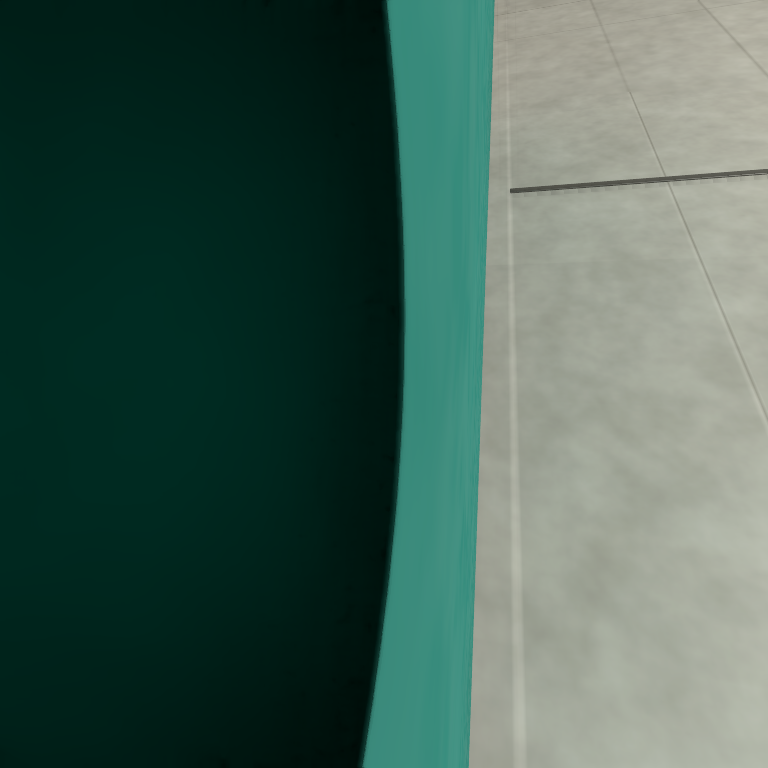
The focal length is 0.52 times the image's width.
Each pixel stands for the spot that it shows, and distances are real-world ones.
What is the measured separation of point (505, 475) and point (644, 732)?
0.53 m

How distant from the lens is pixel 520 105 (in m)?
2.25

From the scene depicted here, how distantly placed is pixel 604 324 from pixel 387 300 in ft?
3.90

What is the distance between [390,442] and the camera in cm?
34.4

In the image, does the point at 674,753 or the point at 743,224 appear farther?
the point at 743,224

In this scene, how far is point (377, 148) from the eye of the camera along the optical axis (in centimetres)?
27.7

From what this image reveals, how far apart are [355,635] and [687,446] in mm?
1078

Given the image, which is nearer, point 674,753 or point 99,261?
point 99,261

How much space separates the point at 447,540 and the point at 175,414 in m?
0.08

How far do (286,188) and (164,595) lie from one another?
5.38 inches

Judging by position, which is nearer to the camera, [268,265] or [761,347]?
[268,265]

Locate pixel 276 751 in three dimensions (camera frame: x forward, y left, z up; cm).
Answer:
(16.1, 4.2, -14.3)

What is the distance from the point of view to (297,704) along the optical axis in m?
0.18

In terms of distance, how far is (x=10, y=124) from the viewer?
6.5 cm

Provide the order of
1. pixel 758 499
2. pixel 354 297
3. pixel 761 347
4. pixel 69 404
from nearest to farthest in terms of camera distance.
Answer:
pixel 69 404
pixel 354 297
pixel 758 499
pixel 761 347

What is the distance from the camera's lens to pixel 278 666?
160mm

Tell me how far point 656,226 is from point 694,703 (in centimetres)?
144.2

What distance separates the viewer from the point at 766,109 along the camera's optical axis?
1.82m

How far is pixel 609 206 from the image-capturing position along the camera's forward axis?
1616mm

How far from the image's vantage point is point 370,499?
0.29 meters

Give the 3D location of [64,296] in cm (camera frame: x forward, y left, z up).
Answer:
(7.4, 5.8, 1.6)

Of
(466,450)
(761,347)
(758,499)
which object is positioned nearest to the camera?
(466,450)

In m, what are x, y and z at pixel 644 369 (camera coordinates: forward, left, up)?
(1.166, -0.735, 0.041)
